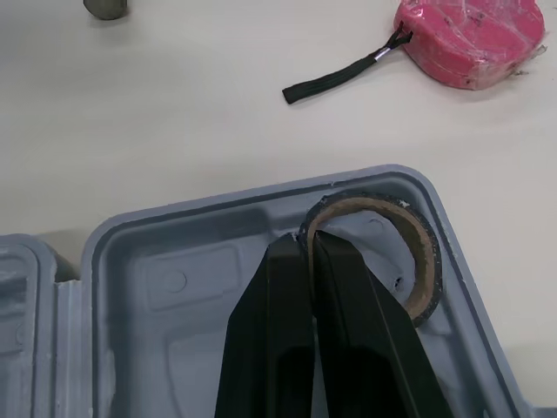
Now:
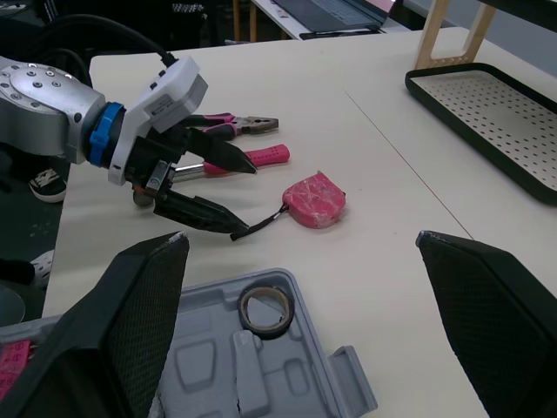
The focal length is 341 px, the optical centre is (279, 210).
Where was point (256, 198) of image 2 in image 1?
[337, 15]
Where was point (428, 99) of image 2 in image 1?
out of view
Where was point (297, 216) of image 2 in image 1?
[428, 57]
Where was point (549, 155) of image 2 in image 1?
out of view
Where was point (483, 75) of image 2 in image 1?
out of view
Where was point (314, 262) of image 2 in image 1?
[460, 163]
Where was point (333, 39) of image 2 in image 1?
out of view
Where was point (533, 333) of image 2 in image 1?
on the gripper
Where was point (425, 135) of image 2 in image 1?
out of view
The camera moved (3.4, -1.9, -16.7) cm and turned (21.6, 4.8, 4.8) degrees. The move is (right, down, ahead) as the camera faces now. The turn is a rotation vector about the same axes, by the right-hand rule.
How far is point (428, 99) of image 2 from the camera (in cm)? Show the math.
In image 1: out of view, so can't triangulate
Depth ≈ 51.6 cm
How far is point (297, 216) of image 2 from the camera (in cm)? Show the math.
In image 1: (428, 57)
Lens distortion: small
With the camera's turn undone = (428, 57) rotated by (-21.6, -4.8, -4.8) degrees = (377, 188)
Disparity in x = 377 − 297 = 80 px
Pixels from centre = 377 − 279 = 98 px
Depth = (focal length × move right − pixels from centre × move ahead) / disparity = (341 × 3.4 − 98 × (-16.7)) / 80 = (1159.4 − (-1636.6)) / 80 = 2796 / 80 = 35.0 cm
